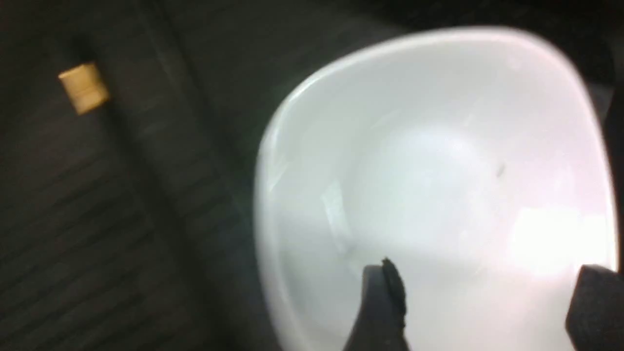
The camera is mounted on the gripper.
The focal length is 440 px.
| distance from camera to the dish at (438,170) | 19.3 cm. |
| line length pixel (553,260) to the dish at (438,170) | 5.6 cm. |
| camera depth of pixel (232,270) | 20.0 cm. |
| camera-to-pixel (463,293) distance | 18.5 cm. |
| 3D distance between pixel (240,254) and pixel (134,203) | 5.4 cm. |
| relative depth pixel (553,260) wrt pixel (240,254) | -2.8 cm. |
